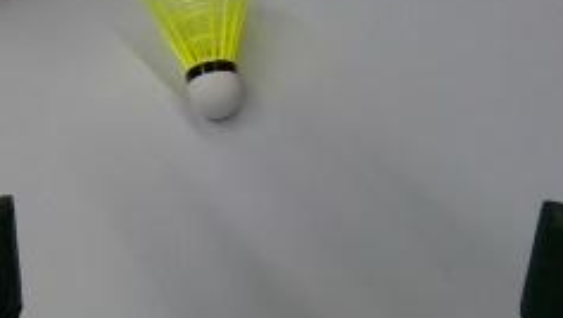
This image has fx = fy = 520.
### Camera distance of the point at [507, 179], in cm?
25.1cm

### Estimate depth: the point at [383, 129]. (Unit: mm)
264mm

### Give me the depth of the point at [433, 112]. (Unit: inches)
10.6in

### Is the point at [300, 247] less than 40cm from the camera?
yes

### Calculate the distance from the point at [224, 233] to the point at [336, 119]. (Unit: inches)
3.3in

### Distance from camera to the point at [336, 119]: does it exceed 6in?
yes

